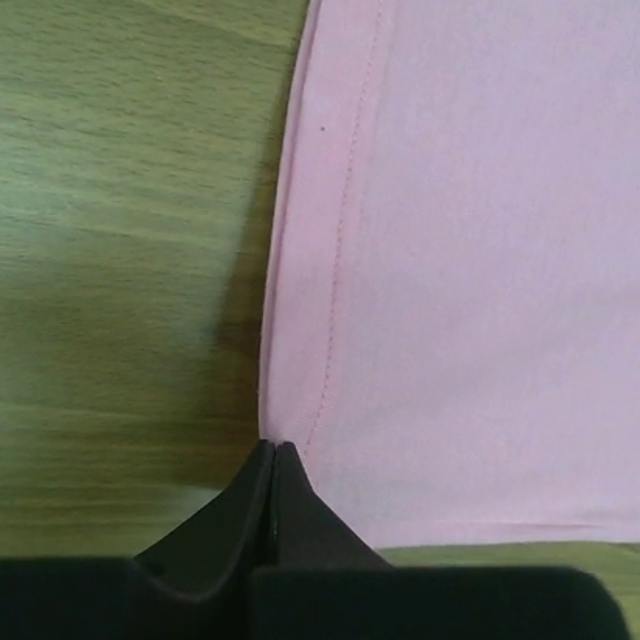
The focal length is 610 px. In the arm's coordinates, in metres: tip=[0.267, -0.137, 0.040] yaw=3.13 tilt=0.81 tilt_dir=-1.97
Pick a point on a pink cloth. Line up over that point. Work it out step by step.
Pink cloth: pixel (530, 310)
Where the gripper would land: (241, 423)
Error right in the picture: about 0.103 m
Error up in the picture: about 0.030 m
Picture right, in the arm's axes = (cos(yaw), sin(yaw)) = (cos(3.13), sin(3.13)) = (-1.000, 0.012)
Picture up, in the arm's axes = (-sin(yaw), cos(yaw)) = (-0.012, -1.000)
Move = error right * picture right + error up * picture up = 0.103 * (-1.000, 0.012) + 0.030 * (-0.012, -1.000) = (-0.103, -0.029) m
Target = tip + move = (0.267, -0.137) + (-0.103, -0.029) = (0.164, -0.166) m
Length of the move = sqrt((-0.103)^2 + (-0.029)^2) = 0.107 m
Lined up to begin with (within 0.02 m)? 0.107 >= 0.02, so no
